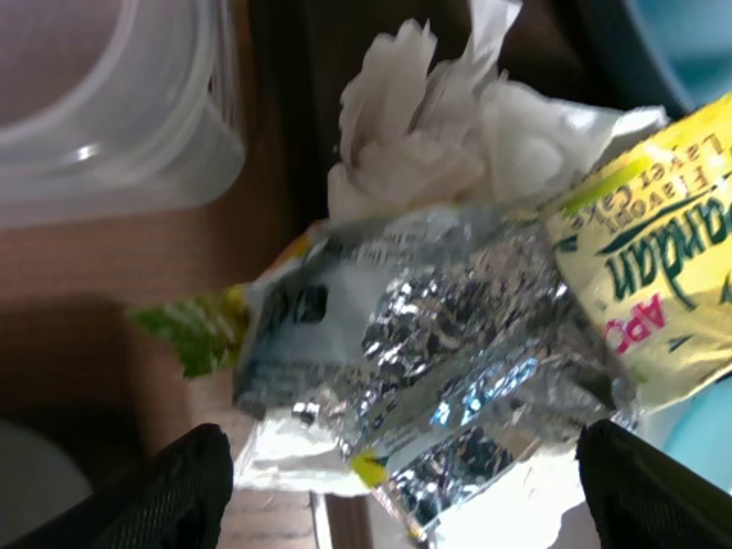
Q1. How should I move — left/right, up/down — so the gripper aims at the wrapper at <719, 235>? Use a full sentence.
A1. The gripper is lined up with the wrapper at <719, 235> once it moves 0.071 meters to the right and 0.032 meters up.

Q2. how far forward must the claw go to be level with the wrapper at <719, 235>
Use a full sentence.
A2. Moving straight along its axis, the tool tip reaches the level of the wrapper at <719, 235> after 0.031 meters.

